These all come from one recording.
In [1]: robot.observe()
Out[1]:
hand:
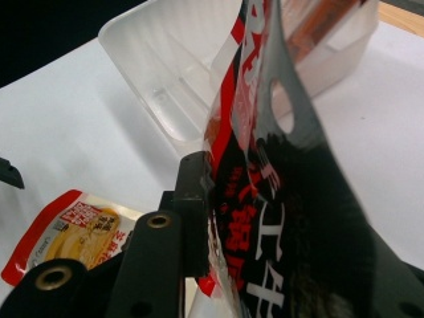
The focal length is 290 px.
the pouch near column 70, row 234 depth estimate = 235 millimeters
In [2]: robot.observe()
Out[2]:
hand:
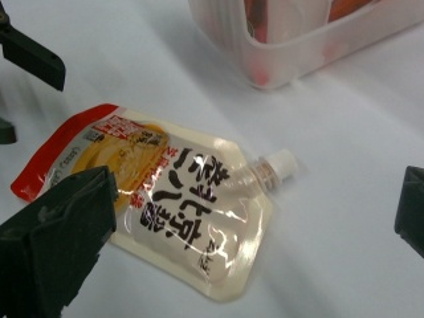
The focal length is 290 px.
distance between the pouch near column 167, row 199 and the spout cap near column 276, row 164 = 69 millimeters
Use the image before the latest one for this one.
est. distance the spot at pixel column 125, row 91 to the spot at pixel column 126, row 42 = 77 millimeters
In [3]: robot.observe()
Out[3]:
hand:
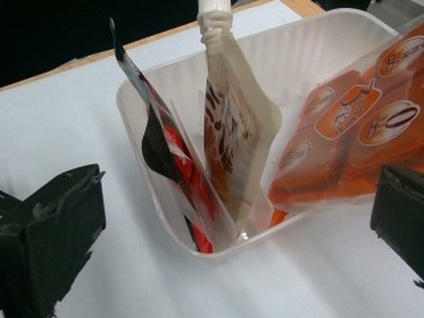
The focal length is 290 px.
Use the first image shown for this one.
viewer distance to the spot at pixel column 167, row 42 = 308 millimeters
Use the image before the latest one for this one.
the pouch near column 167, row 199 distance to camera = 173 millimeters
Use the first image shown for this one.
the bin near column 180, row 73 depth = 338 millimeters
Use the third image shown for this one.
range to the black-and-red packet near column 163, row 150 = 122 millimeters
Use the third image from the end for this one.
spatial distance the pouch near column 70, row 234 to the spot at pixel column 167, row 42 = 212 millimeters
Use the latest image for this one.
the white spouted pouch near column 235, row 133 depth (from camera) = 143 millimeters
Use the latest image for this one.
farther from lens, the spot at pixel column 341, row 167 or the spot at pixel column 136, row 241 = the spot at pixel column 136, row 241
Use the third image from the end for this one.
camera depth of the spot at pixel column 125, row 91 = 350 millimeters
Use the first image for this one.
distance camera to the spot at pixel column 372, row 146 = 251 millimeters
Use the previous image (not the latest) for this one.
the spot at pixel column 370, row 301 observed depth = 146 millimeters
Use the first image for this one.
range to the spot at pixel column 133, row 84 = 279 millimeters
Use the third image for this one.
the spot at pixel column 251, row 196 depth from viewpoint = 166 millimeters
